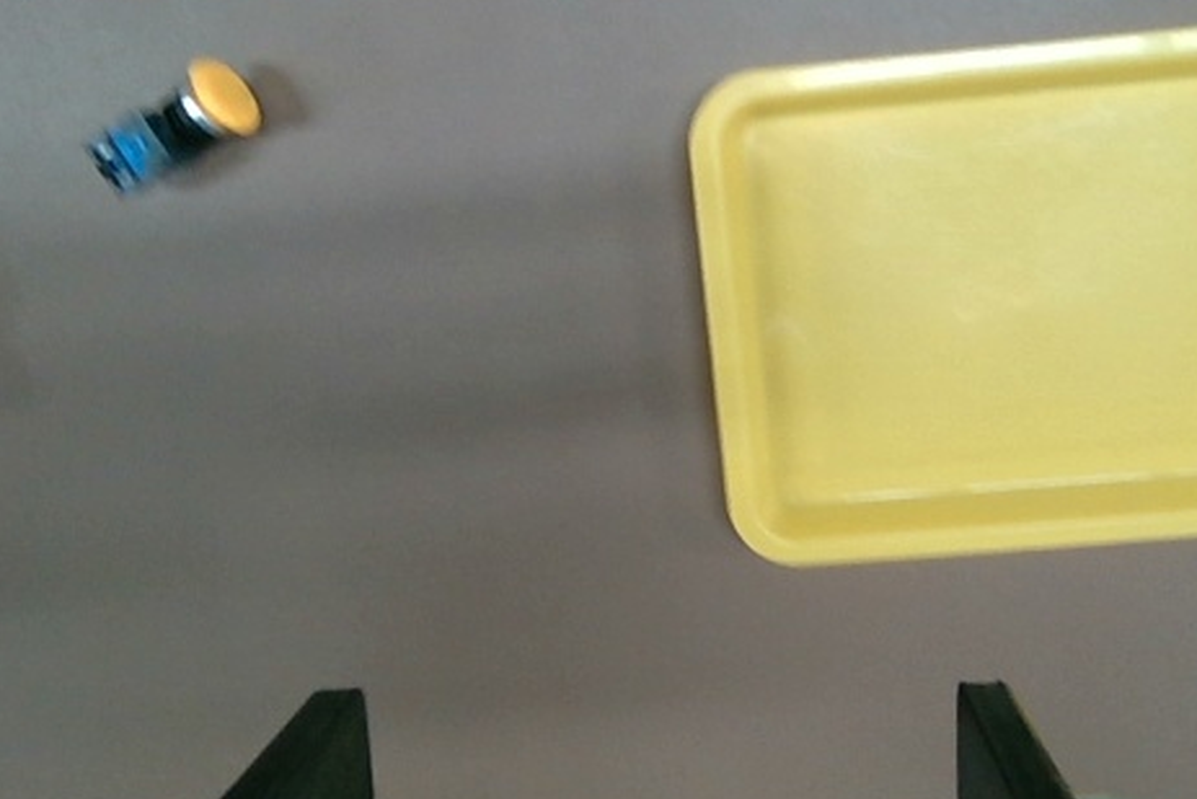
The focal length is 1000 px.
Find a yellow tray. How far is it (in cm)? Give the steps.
Position in the image: (1038, 293)
Opposite edges: (1028, 45), (1074, 545)
Size in the image = sqrt((1074 - 1028)**2 + (545 - 45)**2) = 502 px
Actual size ~ 26.5 cm
Distance from the camera = focal length * actual size / size in the image = 1000 * 26.5 / 502 = 52.8 cm
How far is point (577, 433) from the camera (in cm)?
56.5
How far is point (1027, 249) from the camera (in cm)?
52.7
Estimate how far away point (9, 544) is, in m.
0.599
